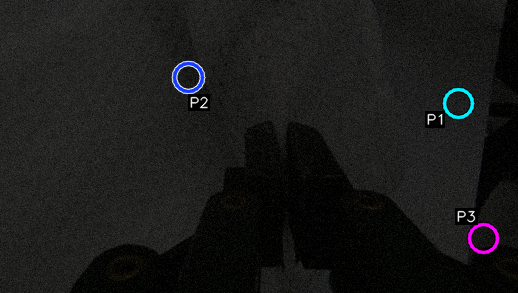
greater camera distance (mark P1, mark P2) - mark P1
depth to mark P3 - 0.272 m
